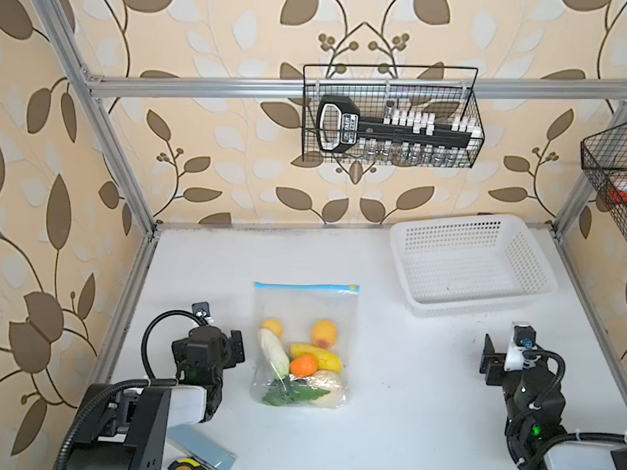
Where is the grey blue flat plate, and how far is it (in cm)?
(193, 442), 85.4 cm
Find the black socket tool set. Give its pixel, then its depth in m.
(341, 127), 0.856 m
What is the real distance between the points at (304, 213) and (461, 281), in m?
0.468
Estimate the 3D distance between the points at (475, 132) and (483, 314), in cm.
43.1
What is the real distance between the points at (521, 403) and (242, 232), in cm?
83.0
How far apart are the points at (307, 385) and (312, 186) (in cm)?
54.6
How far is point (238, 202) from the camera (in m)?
1.204
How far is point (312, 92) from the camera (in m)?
0.924
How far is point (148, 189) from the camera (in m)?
1.178
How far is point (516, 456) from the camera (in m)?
0.697
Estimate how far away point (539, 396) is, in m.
0.663
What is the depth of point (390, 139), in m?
0.874
